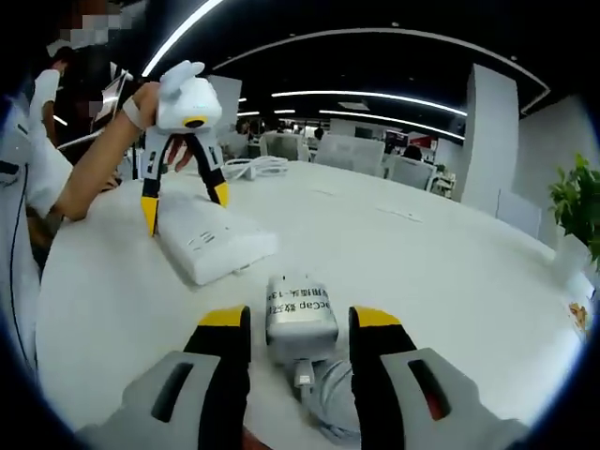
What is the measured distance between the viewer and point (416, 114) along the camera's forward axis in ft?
12.619

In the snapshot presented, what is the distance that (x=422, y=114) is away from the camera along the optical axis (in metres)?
3.752

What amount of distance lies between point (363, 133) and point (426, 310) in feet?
17.580

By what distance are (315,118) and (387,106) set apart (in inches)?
78.51

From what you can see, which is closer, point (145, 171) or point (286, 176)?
point (145, 171)

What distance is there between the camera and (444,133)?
144.23 inches

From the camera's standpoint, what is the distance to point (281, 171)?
2.163ft

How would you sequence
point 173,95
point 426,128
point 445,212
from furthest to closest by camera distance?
point 426,128
point 445,212
point 173,95

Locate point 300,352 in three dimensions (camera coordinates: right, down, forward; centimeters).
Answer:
(0.0, 6.3, 8.2)

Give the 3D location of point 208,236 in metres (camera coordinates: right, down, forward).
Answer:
(-0.082, 0.011, 0.165)

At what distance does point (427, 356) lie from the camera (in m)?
0.051

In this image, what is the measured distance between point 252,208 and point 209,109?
184mm

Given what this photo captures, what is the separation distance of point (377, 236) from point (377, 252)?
0.161ft

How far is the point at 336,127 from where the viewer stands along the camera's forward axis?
484.5cm

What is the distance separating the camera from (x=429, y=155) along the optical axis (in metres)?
4.076

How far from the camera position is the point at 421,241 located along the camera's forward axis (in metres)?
0.272

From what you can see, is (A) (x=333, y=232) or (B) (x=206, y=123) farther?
(A) (x=333, y=232)

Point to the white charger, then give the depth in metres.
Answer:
(300, 309), 0.091 metres
